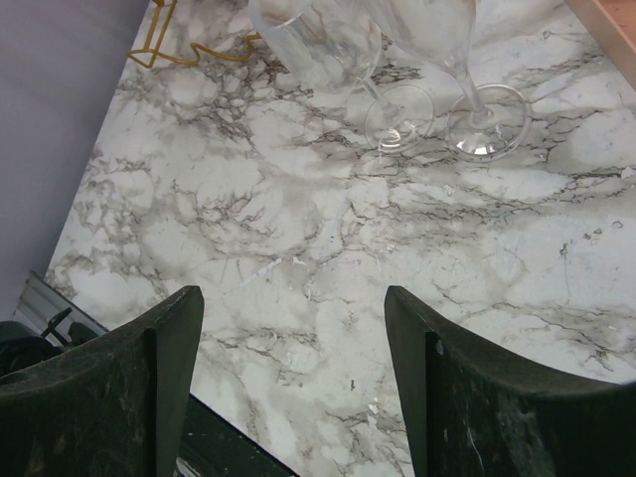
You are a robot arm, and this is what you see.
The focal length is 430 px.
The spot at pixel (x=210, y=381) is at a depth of 45.4 centimeters.
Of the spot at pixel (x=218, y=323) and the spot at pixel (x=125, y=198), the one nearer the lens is the spot at pixel (x=218, y=323).
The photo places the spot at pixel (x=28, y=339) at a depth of 45.9 centimeters.
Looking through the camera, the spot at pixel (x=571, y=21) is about 34.1 centimeters away.
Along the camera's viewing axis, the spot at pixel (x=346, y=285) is 39.3 centimeters out.
